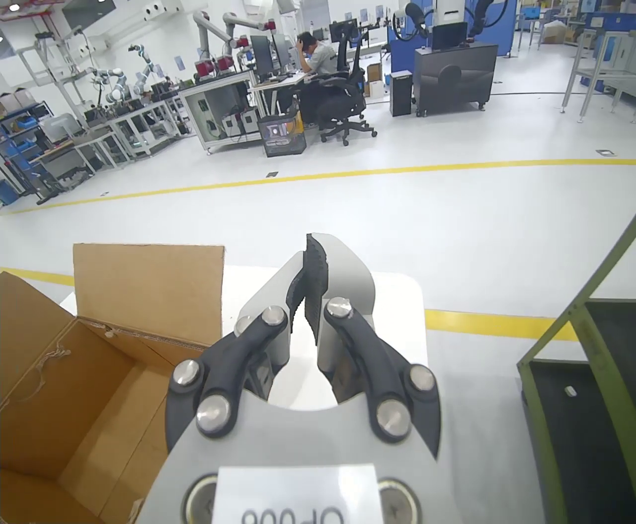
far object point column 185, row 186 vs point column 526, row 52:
point column 526, row 52
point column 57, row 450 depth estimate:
1.1 ft
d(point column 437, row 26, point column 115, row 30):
19.9 ft
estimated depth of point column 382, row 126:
9.3 ft
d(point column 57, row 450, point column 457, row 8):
14.0 ft
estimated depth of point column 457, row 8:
7.7 ft
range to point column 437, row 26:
8.0 ft
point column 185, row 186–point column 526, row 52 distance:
22.0 ft
